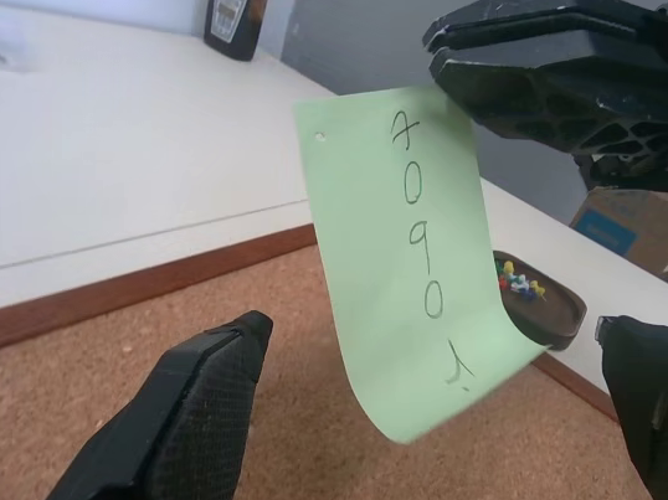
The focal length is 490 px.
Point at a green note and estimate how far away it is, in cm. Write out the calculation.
Pixel: (430, 339)
Endpoints: (358, 94), (460, 409)
Size in pixels = sqrt((460 - 358)**2 + (409 - 94)**2) = 331 px
Physical size ~ 8.3 cm
Distance from the camera = focal length * physical size / size in pixels = 490 * 8.3 / 331 = 12.3 cm
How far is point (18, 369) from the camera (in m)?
0.17
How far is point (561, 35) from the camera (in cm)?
9.8
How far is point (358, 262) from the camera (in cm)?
11.5
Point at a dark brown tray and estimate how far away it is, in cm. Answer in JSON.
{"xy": [551, 321], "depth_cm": 34.7}
